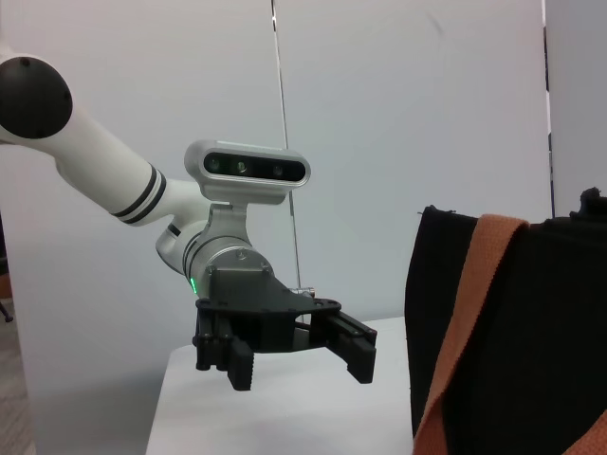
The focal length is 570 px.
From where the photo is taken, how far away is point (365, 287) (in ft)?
2.857

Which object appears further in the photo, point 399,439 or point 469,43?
point 469,43

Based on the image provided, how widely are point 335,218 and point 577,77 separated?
40.2 centimetres

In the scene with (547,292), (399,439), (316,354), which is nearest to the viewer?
(547,292)

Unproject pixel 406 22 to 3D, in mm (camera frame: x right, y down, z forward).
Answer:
(140, -302, 843)

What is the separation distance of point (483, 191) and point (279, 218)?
0.318m

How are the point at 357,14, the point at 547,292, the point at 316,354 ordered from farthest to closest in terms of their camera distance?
the point at 357,14 > the point at 316,354 > the point at 547,292

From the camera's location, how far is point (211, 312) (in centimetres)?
37.1

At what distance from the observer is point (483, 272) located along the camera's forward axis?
27.2cm

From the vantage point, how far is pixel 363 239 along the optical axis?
33.99 inches

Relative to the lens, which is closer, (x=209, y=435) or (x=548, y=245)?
(x=548, y=245)

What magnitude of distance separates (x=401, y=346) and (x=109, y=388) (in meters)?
0.413

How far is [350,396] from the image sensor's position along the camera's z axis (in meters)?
0.575

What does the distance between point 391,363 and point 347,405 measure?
0.123 meters

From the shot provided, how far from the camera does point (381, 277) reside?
34.40 inches

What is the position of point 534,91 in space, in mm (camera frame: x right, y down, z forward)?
(342, -210, 884)

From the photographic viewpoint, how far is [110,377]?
81.0 cm

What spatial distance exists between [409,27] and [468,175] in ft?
0.780

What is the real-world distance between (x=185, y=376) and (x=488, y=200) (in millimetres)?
521

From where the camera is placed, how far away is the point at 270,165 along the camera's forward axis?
451 mm

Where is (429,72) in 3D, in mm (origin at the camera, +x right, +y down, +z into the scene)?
(176, -232, 856)

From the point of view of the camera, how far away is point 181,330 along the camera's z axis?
820 mm
